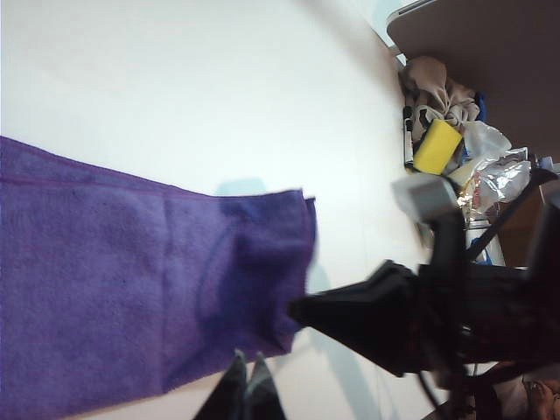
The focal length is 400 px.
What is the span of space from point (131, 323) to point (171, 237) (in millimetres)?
66

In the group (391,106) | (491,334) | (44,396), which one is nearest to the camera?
(44,396)

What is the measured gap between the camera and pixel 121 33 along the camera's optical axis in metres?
0.30

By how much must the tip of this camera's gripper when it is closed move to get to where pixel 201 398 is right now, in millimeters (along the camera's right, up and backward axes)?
(-57, -106, -212)

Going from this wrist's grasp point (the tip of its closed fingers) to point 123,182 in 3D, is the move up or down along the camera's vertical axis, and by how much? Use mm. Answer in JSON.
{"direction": "up", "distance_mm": 58}

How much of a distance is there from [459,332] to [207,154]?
0.791ft

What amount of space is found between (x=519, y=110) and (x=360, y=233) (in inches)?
27.86

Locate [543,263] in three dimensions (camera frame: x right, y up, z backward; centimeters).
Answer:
(16.6, -3.4, -25.9)

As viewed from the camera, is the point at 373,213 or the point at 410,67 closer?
the point at 373,213

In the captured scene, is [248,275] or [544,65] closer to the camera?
[248,275]

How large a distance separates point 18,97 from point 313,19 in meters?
0.43

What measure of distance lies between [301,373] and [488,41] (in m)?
0.72

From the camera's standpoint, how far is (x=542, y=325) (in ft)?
0.82

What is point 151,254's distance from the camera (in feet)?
0.91

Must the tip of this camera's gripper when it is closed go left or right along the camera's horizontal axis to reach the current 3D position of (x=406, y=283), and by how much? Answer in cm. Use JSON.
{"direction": "right", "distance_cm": 8.9}

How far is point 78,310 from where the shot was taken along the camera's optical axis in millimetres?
225

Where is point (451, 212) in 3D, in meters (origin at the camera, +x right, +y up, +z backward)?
(0.103, -0.001, -0.250)

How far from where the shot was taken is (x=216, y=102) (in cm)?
37.2

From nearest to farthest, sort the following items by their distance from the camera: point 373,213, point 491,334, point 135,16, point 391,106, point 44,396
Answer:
1. point 44,396
2. point 491,334
3. point 135,16
4. point 373,213
5. point 391,106

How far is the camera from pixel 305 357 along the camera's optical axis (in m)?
0.42

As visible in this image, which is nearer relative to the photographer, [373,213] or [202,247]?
[202,247]

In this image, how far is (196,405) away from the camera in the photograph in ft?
0.99

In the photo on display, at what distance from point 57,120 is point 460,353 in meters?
0.28

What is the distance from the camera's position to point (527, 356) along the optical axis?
0.818ft

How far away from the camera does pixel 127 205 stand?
0.26 m

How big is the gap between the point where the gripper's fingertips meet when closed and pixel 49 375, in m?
0.17

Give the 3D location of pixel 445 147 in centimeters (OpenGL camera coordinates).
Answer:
(31.5, 12.7, -79.4)
